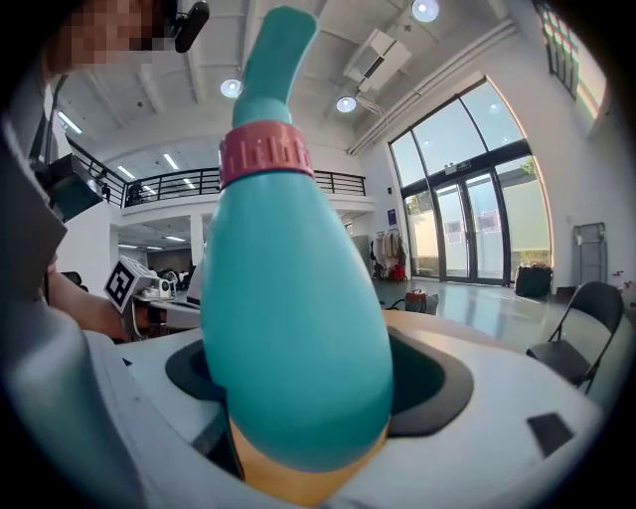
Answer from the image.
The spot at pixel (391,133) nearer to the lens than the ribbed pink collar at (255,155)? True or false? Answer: False
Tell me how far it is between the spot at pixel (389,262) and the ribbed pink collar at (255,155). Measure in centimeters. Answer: ~427.1cm
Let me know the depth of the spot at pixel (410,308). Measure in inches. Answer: ~66.5in
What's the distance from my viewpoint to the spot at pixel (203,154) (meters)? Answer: ~4.549m
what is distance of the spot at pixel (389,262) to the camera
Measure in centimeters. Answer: ~384.2cm
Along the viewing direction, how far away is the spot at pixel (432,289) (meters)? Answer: ~2.654m
